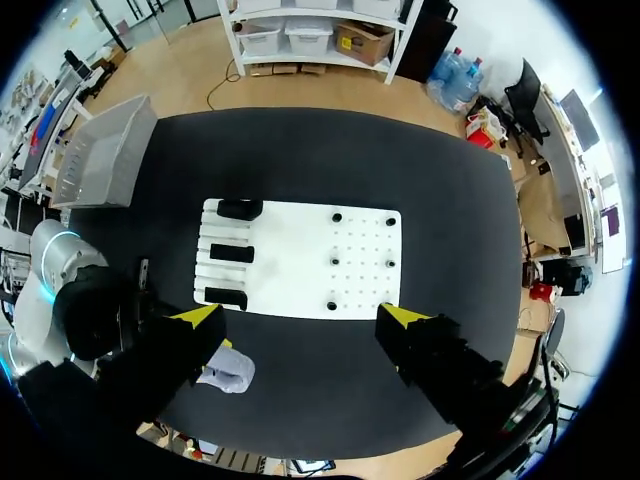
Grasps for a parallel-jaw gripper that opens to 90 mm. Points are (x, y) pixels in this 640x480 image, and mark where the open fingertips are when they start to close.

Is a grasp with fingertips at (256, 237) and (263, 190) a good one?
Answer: Yes

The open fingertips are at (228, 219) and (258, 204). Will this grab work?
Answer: No

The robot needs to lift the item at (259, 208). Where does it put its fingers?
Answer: [[240, 228], [246, 195]]

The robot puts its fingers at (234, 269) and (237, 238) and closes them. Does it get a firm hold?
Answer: Yes

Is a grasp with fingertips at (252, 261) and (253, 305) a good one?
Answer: No

